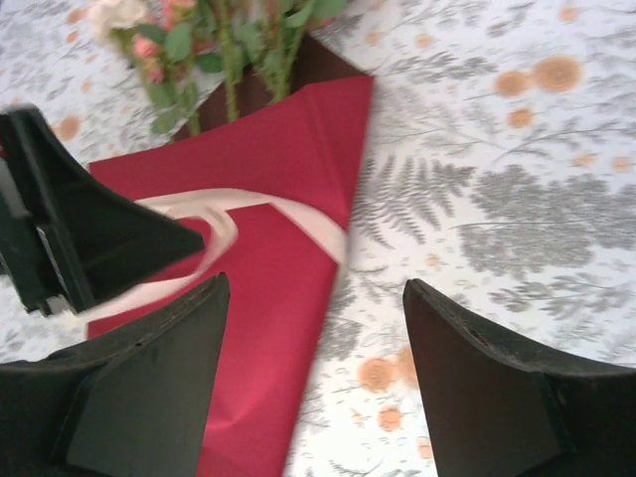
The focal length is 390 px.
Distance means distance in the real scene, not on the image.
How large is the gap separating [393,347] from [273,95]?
0.989 ft

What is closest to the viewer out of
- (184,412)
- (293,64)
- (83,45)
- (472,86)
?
(184,412)

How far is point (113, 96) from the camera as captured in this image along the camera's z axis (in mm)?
542

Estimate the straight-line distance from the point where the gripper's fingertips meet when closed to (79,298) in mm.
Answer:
124

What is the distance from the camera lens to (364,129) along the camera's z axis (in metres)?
0.386

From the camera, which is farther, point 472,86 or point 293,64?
point 293,64

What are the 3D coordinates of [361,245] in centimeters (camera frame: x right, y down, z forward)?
(4.1, 0.9, 38.8)

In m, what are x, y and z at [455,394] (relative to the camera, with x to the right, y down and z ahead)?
(0.033, 0.038, 0.094)

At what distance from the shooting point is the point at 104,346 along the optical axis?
8.2 centimetres

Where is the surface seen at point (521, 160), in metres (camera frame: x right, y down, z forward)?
(0.188, -0.072, 0.363)

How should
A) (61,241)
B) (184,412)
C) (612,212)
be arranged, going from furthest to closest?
(612,212), (61,241), (184,412)

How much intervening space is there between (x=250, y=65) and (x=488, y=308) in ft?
1.248

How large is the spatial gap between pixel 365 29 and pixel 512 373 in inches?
18.24

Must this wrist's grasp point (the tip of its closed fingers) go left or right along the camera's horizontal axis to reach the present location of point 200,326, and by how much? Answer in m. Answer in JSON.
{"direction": "left", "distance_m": 0.033}

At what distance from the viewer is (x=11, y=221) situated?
0.569ft

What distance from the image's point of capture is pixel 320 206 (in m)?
0.373

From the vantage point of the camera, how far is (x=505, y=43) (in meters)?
0.394

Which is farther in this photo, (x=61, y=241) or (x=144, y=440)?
(x=61, y=241)

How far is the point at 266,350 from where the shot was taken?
14.04 inches

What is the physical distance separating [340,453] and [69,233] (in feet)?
0.950

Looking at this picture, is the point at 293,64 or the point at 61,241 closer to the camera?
the point at 61,241

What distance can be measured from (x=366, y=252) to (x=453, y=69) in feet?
0.699

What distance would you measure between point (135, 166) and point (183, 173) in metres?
0.058

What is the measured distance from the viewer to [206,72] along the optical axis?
1.608ft

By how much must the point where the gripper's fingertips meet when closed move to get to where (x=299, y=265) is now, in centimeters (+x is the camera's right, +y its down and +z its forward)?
(-1.7, 0.8, 21.7)

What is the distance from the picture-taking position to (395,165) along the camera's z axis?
398 mm

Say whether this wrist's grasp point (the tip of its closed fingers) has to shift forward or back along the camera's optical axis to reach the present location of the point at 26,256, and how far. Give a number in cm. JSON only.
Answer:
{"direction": "forward", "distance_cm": 2.7}
